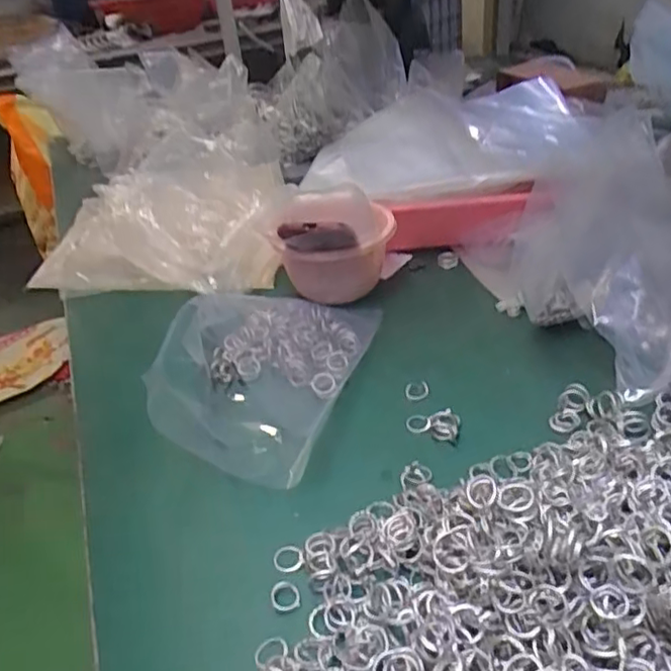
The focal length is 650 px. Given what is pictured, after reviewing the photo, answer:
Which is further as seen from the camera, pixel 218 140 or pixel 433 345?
pixel 218 140

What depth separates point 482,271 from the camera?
0.762 metres

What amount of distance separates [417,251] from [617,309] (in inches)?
11.73

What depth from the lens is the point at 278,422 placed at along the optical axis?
60.9cm

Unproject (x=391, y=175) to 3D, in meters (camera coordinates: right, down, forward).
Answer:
(0.071, -0.203, 0.824)

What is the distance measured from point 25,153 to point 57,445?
2.334 ft

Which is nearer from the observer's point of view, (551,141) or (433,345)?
(433,345)

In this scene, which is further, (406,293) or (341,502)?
(406,293)

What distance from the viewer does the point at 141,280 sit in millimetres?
813

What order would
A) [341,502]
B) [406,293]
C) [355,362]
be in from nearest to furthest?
[341,502] → [355,362] → [406,293]

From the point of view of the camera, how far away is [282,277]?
2.680 ft

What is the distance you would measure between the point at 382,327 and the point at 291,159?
0.492m

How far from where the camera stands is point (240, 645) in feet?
1.396

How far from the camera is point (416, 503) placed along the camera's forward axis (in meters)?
0.492

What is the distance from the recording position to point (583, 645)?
0.358 meters

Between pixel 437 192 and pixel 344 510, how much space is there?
415mm

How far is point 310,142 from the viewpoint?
3.498 feet

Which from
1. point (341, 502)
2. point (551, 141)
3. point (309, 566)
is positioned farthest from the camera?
point (551, 141)

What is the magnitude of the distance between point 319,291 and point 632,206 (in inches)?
12.96

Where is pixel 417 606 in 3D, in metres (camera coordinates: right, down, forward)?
(0.052, 0.171, 0.409)

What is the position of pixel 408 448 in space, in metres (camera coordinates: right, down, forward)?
(0.063, 0.097, 0.561)

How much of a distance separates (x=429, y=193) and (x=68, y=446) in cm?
122.9

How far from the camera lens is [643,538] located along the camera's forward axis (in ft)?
1.186
